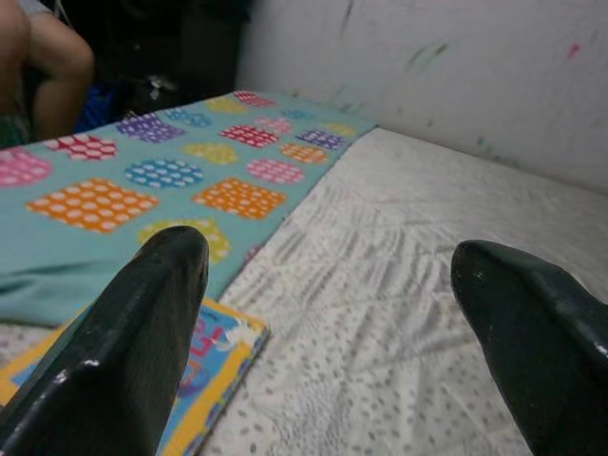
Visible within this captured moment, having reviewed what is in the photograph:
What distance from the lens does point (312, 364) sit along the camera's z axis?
0.390m

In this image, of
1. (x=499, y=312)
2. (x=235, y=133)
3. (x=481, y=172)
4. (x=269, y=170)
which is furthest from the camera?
(x=481, y=172)

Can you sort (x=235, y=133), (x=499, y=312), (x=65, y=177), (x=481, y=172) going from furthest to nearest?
1. (x=481, y=172)
2. (x=235, y=133)
3. (x=65, y=177)
4. (x=499, y=312)

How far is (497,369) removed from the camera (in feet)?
0.271

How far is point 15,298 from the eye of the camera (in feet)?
1.193

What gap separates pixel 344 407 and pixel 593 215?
40.56 inches

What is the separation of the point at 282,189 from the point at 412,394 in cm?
46.7

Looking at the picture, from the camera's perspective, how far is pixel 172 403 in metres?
0.081

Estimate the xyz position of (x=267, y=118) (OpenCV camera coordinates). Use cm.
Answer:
(-12.4, -33.3, 112.9)

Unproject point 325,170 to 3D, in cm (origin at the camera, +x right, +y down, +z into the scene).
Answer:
(3.6, -13.9, 88.2)

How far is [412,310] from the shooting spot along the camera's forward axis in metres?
0.500

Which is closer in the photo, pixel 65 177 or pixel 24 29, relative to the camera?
pixel 65 177

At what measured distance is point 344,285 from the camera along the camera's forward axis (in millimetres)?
516

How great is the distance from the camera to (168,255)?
80 mm

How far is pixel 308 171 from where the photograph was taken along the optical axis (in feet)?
2.808

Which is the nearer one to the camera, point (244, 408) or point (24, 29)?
point (244, 408)

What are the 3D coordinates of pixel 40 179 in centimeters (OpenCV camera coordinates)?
(-41.5, -8.1, 58.5)

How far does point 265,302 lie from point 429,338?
0.657ft

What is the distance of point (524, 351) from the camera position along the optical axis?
2.84 inches

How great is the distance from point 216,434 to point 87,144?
0.637 meters

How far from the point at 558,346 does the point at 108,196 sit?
63.4cm

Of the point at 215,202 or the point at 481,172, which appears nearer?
the point at 215,202

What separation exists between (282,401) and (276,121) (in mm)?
921
